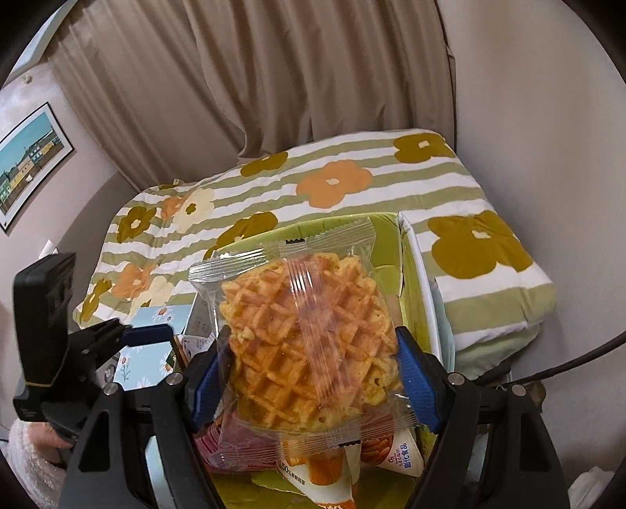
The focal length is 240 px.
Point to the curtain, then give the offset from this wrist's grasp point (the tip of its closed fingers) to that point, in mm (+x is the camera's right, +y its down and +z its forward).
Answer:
[273, 78], offset (-196, -955, 761)

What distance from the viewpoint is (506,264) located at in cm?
38.4

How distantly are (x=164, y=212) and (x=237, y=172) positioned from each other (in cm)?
50.2

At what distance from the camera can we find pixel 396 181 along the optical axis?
2.473 feet

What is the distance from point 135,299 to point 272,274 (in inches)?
39.96

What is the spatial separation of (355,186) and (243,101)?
788 mm

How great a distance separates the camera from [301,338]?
0.09 metres

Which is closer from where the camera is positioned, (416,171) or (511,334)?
(511,334)

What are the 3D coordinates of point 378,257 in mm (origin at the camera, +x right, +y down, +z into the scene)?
(84, -13, 301)

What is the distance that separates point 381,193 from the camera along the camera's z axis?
744 millimetres

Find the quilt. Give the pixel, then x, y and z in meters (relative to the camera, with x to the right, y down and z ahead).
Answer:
[352,183], at (0.139, -0.300, 0.818)

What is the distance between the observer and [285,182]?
95.8 centimetres

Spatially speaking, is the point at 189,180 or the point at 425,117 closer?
the point at 425,117

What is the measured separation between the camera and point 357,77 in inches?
34.80

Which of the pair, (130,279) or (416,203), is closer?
(416,203)

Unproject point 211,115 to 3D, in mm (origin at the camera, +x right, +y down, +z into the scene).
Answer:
(-578, -865, 1073)

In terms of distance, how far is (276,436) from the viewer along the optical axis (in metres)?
0.08

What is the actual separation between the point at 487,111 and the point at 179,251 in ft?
4.58

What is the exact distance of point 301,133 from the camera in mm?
1215
